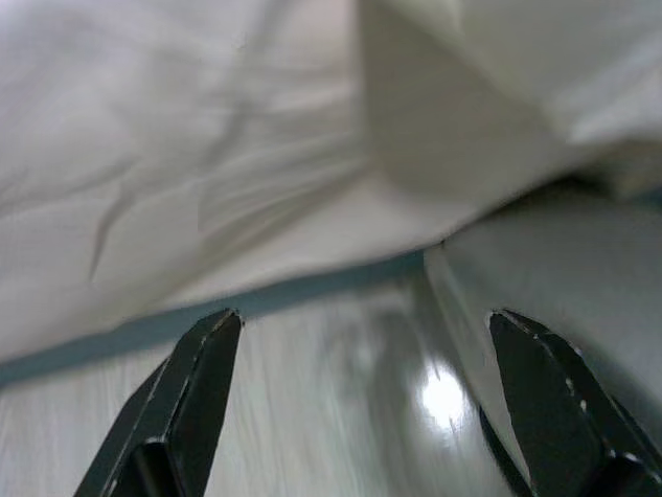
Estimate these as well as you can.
- How far away from the viewer does the spot at pixel (204, 210) sit? Give it in centimetres. Reply in plain English.
- From where the picture was taken, the spot at pixel (204, 210) is about 20.7 centimeters away.
- Okay, the spot at pixel (210, 456) versus the spot at pixel (301, 312): which one's closer to the camera? Reply in plain English.
- In this photo, of the spot at pixel (210, 456) and the spot at pixel (301, 312), the one closer to the camera is the spot at pixel (210, 456).
- Less than 30 centimeters from the camera: is that where the spot at pixel (265, 382) is? (Y/N)
- N
- Depth reading at the spot at pixel (404, 479)? Give it in centimetres. Reply in plain English.
- The spot at pixel (404, 479) lies at roughly 43.8 centimeters from the camera.
- Now determine: the spot at pixel (401, 310) or the spot at pixel (198, 328), which is farther from the camera? Reply in plain English.
- In this photo, of the spot at pixel (401, 310) and the spot at pixel (198, 328), the more distant one is the spot at pixel (401, 310).
- Could you work out the distance between the spot at pixel (301, 312) and the spot at pixel (404, 479)? Give it in centimetres. Reply in plain English.
- The distance from the spot at pixel (301, 312) to the spot at pixel (404, 479) is 20.7 centimeters.
- What's the 3D distance the spot at pixel (198, 328) to the spot at pixel (204, 210)? Give it in centimetres. Reply in plain English.
- The segment joining the spot at pixel (198, 328) and the spot at pixel (204, 210) has a length of 12.2 centimeters.
- Give me the direct distance from the spot at pixel (210, 456) to the spot at pixel (265, 382). Give it in centimetres. Reply in plain English.
- The real-world distance between the spot at pixel (210, 456) and the spot at pixel (265, 382) is approximately 43.1 centimeters.
